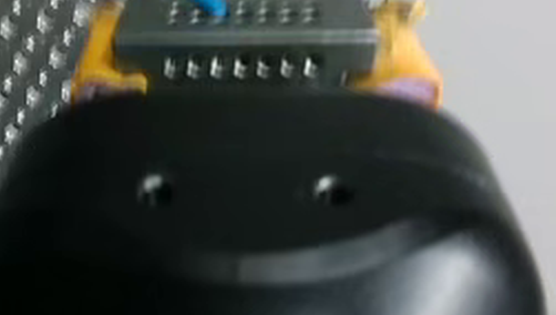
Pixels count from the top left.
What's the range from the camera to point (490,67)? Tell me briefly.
Around 370 mm.

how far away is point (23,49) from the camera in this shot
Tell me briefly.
Around 347 mm.

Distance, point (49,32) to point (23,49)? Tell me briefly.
roughly 19 mm

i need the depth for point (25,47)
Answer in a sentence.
Point (25,47) sits about 346 mm away.

